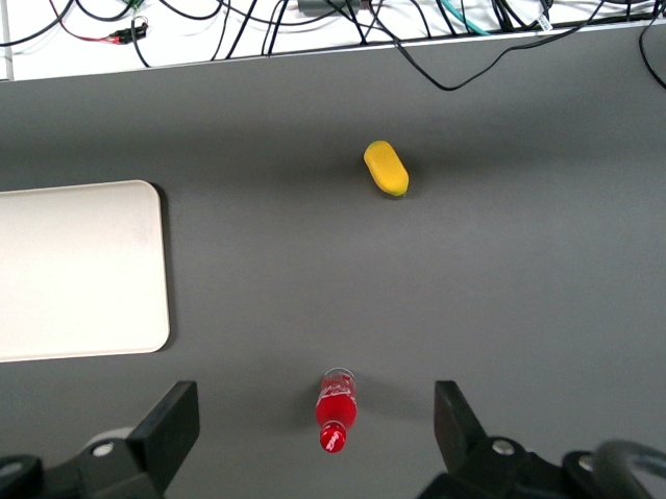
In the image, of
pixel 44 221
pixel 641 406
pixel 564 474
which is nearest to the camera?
pixel 564 474

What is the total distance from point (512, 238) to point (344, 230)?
25.3cm

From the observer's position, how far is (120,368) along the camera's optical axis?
2.062 feet

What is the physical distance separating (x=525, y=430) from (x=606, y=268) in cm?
27.3

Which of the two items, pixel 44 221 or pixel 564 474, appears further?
pixel 44 221

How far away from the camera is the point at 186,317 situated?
624mm

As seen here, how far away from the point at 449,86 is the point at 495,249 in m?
0.257

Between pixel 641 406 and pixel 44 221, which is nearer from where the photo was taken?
pixel 641 406

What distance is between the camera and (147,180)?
62.8 cm

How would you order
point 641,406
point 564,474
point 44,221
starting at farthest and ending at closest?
point 44,221, point 641,406, point 564,474

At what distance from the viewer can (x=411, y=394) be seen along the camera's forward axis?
605 mm

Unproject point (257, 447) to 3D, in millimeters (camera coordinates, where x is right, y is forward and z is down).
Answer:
(-116, 617, 306)

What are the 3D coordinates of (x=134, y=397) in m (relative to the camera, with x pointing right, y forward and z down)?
(-0.310, 0.627, 0.232)

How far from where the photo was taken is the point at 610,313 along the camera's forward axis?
23.30 inches

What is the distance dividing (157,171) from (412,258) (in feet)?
1.367

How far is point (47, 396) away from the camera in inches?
24.97

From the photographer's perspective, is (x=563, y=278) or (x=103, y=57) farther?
(x=103, y=57)

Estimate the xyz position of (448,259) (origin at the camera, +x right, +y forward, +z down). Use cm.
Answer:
(17.5, 60.4, 1.6)

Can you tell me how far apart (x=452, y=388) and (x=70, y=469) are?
4.18 inches

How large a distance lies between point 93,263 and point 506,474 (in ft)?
2.251

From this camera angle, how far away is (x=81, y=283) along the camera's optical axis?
63.2 centimetres

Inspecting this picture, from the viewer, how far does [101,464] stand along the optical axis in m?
0.091

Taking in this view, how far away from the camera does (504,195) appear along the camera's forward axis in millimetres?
601
